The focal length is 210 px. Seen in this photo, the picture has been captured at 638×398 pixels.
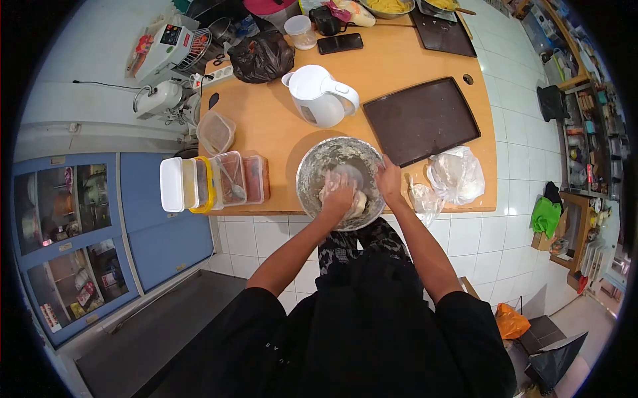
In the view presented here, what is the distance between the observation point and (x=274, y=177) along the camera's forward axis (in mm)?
693

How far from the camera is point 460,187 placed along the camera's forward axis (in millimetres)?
502

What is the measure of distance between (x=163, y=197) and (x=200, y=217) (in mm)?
1049

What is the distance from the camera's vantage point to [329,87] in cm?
41.9

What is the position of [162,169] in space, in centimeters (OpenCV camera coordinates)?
(-47.1, -10.9, 45.4)

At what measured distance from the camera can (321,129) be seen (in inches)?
25.78

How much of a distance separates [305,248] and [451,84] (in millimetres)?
729

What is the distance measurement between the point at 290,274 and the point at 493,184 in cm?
74.3

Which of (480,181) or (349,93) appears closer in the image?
(349,93)

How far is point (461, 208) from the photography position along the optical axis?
59.7 centimetres

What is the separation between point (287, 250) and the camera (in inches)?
17.92

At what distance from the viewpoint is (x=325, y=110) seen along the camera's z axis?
1.967 feet

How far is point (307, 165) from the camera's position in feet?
1.978

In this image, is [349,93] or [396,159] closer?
[349,93]

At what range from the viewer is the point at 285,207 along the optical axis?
2.298 feet

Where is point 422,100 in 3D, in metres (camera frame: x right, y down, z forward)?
(0.341, -0.365, 0.571)

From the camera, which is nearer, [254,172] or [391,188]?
[391,188]

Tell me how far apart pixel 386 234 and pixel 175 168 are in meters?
0.889

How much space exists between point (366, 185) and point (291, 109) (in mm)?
373

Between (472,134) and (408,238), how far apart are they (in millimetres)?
482

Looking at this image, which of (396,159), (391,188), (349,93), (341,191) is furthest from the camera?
(396,159)

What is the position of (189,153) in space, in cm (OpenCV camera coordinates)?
(-85.0, -33.9, 107.0)

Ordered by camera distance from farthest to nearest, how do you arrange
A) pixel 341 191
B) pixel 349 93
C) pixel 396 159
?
pixel 396 159 → pixel 341 191 → pixel 349 93
